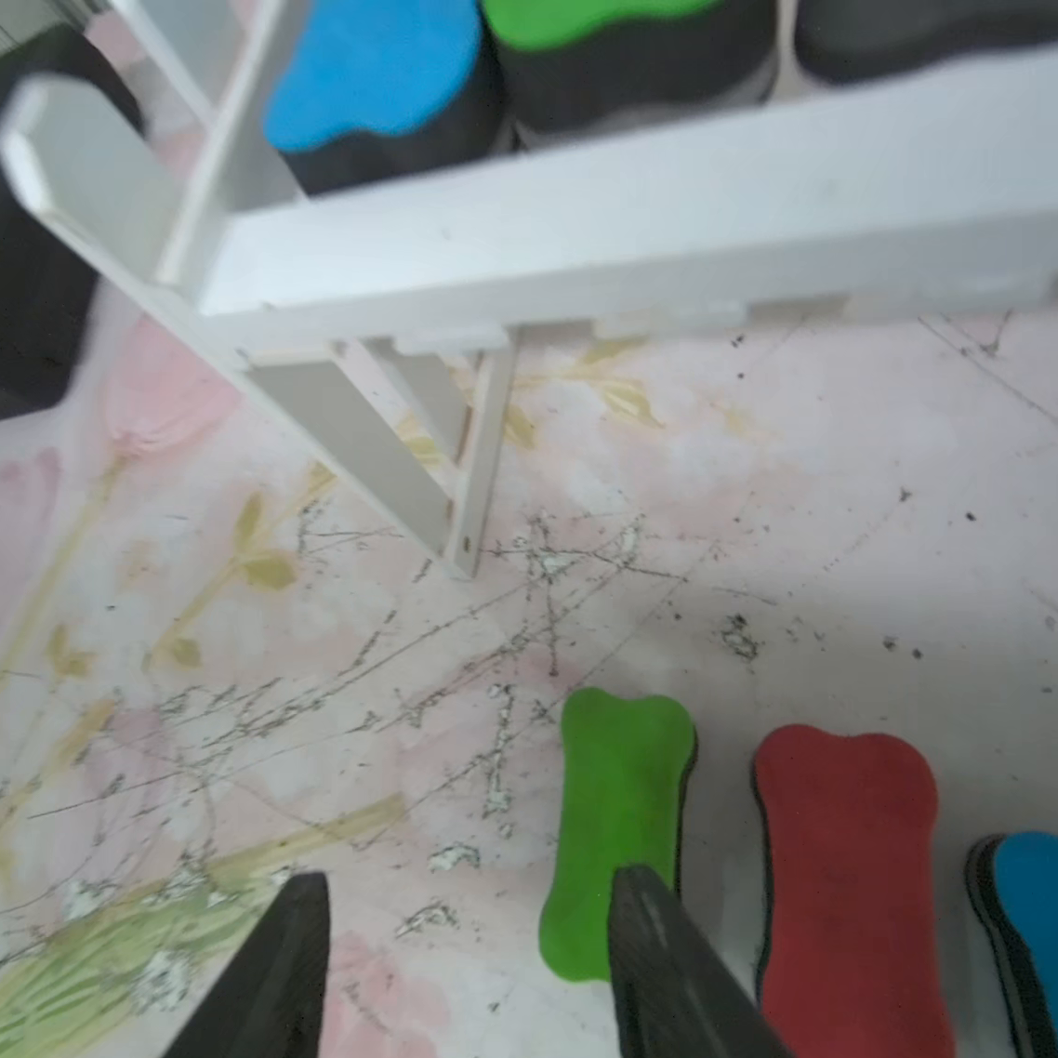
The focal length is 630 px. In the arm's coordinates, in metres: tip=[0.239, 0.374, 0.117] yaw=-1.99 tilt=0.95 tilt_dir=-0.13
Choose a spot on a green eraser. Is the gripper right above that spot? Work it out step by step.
Green eraser: pixel (616, 801)
Spot straight below the gripper: (580, 883)
Gap right in the picture ~ 0.011 m
Gap up in the picture ~ 0.019 m
Picture right, in the arm's axes = (cos(yaw), sin(yaw)) = (cos(-1.99), sin(-1.99)) = (-0.407, -0.913)
Picture up, in the arm's axes = (-sin(yaw), cos(yaw)) = (0.913, -0.407)
Move = gap right * picture right + gap up * picture up = 0.011 * (-0.407, -0.913) + 0.019 * (0.913, -0.407) = (0.013, -0.018) m
Target = tip + move = (0.239, 0.374) + (0.013, -0.018) = (0.252, 0.356) m
Length of the move = sqrt(0.013**2 + (-0.018)**2) = 0.022 m
Lined up (within 0.02 m)? 0.022 >= 0.02, so no
